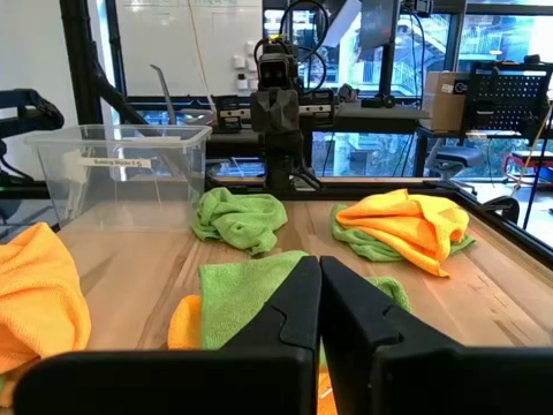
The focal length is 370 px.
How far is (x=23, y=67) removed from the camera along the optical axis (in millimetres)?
2695

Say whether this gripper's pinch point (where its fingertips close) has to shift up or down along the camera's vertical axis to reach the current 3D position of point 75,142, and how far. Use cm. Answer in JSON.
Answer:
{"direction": "up", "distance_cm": 11.2}

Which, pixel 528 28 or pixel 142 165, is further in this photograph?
pixel 528 28

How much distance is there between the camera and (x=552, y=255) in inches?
19.85

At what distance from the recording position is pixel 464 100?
7.674 feet

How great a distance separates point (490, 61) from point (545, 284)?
7.131 ft

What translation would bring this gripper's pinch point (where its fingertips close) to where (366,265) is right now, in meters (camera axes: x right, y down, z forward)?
(0.110, 0.061, 0.399)

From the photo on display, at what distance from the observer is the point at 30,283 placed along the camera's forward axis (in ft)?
1.053

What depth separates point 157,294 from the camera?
0.439 m

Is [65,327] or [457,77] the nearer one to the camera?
[65,327]

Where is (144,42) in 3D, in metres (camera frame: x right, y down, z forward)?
(-1.132, -1.421, 3.231)

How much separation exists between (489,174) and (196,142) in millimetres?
3538

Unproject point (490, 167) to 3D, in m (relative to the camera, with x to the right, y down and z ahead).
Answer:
(1.974, -0.367, 3.382)

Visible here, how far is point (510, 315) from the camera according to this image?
399mm

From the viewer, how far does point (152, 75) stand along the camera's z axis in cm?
334.2

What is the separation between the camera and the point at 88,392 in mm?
36

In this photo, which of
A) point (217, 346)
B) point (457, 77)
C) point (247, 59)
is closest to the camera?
point (217, 346)

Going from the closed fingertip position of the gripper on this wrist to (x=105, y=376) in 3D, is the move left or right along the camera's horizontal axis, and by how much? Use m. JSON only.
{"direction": "left", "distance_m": 0.030}

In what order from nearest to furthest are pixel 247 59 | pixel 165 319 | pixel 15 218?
pixel 165 319, pixel 15 218, pixel 247 59

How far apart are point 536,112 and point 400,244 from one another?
2.316 m

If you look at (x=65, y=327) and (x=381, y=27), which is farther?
(x=381, y=27)

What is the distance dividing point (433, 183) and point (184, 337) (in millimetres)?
688

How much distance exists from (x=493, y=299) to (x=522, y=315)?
0.114ft

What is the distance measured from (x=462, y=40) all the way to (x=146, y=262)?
397.4 cm

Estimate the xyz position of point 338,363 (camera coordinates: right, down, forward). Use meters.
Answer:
(0.013, 0.034, 0.081)

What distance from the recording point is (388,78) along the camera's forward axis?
1251 millimetres

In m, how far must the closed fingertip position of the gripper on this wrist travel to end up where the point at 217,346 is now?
0.228
